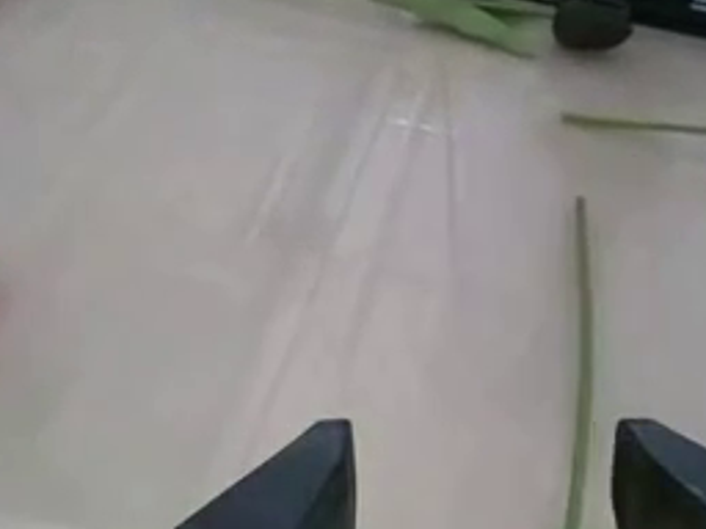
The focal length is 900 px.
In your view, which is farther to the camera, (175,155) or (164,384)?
(175,155)

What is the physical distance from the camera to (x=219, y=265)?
374 mm

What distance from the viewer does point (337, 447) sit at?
3.77 inches

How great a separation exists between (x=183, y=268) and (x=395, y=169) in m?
0.118

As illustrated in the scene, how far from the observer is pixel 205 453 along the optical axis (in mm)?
305

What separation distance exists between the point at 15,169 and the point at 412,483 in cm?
23.3

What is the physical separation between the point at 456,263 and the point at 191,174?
0.128 m

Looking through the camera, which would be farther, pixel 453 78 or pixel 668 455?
pixel 453 78

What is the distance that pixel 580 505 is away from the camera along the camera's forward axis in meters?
0.300

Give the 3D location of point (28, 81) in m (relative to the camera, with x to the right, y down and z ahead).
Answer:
(-0.161, -0.091, 0.461)

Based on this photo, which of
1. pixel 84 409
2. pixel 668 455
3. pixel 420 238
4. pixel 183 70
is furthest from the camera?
pixel 183 70

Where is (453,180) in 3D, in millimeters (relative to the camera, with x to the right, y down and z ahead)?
(48, -40, 427)

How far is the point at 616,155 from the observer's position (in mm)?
453

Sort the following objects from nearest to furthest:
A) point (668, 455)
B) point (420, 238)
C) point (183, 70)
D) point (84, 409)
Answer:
point (668, 455)
point (84, 409)
point (420, 238)
point (183, 70)

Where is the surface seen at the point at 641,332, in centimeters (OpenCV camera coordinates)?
(11.9, 2.8, 36.3)

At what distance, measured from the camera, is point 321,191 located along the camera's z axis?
415 millimetres

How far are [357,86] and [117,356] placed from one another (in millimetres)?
215

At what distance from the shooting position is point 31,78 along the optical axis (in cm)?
46.3

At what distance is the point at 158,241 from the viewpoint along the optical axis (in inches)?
15.06

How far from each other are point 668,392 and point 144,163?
9.90 inches

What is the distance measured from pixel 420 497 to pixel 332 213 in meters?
0.149

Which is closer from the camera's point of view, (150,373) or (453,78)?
(150,373)

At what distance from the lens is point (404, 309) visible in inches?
14.29
